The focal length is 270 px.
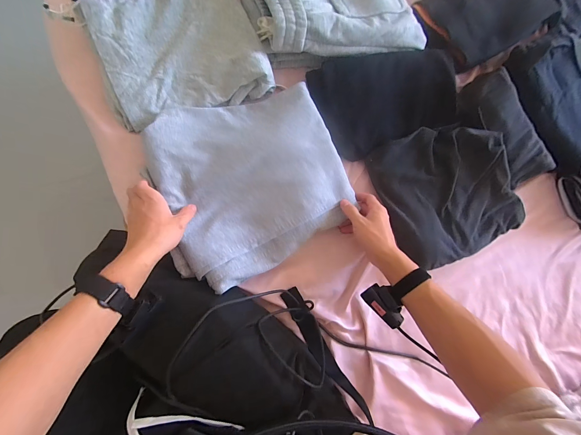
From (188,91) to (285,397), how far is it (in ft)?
1.678

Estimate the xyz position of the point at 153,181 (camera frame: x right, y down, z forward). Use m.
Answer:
(-0.224, -0.058, 0.436)

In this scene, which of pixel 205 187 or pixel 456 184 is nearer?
pixel 205 187

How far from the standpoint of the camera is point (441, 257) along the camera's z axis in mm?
498

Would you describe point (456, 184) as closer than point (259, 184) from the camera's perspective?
No

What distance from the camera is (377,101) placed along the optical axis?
1.727ft

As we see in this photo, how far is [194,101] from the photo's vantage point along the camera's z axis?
48.5 centimetres

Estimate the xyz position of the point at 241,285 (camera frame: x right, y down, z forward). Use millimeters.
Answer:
(-84, 118, 461)

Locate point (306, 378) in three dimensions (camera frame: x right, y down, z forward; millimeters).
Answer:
(22, 222, 366)

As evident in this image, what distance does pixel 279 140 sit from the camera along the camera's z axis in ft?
1.526

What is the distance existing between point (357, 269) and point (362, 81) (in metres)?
0.365

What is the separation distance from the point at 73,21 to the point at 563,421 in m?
0.863

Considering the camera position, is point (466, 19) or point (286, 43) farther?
point (466, 19)

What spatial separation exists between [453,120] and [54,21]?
750mm

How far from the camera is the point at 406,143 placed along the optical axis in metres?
0.523

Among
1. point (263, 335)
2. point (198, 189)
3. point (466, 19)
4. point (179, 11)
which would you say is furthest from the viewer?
point (466, 19)

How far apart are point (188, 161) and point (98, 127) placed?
18.0cm

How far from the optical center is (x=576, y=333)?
1.900 feet

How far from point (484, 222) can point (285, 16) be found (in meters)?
0.533

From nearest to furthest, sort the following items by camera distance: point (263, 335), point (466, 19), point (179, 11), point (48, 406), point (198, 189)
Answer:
point (48, 406) → point (263, 335) → point (198, 189) → point (179, 11) → point (466, 19)

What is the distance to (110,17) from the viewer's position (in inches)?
18.10

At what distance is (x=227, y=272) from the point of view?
0.421 m

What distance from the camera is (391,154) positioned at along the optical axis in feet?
1.706
